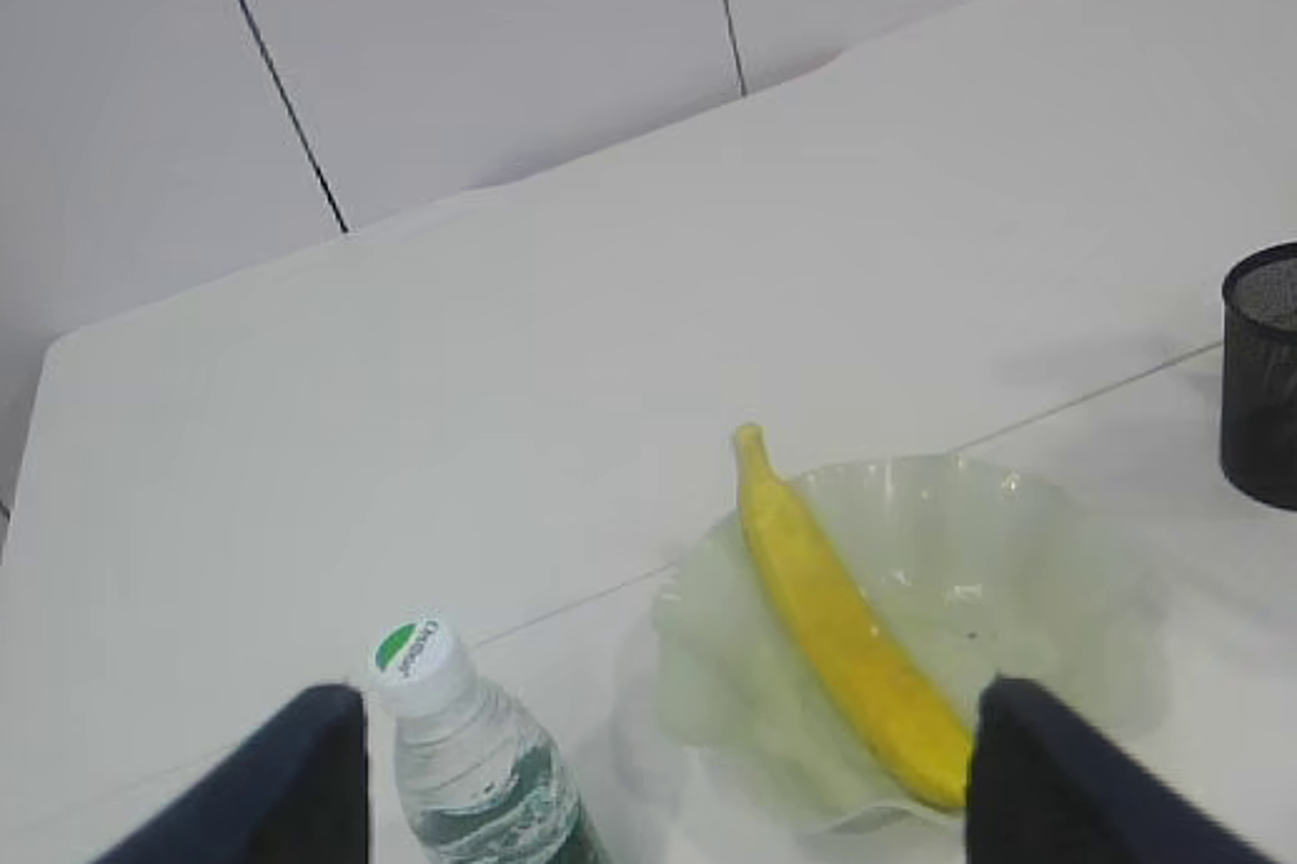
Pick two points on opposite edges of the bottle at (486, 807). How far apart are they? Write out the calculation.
Actual size ≈ 5.5 cm
Endpoints: (421, 841), (564, 769)
Apparent size = √((564 − 421)² + (841 − 769)²) = 160 px
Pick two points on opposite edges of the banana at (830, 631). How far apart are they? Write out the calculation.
Actual size ≈ 3.5 cm
Endpoints: (804, 650), (868, 606)
Apparent size = √((868 − 804)² + (650 − 606)²) = 78 px
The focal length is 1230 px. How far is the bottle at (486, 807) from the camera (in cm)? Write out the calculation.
Depth = focal length × actual size / apparent size = 1230 × 5.5 / 160 = 42.3 cm
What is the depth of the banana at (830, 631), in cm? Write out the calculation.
Depth = focal length × actual size / apparent size = 1230 × 3.5 / 78 = 55.2 cm
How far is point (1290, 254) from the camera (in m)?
0.591
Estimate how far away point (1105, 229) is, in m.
0.827
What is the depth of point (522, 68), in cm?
108.8
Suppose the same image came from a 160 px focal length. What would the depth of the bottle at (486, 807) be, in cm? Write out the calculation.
Depth = focal length × actual size / apparent size = 160 × 5.5 / 160 = 5.5 cm
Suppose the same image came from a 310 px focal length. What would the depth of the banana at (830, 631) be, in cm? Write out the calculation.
Depth = focal length × actual size / apparent size = 310 × 3.5 / 78 = 13.9 cm
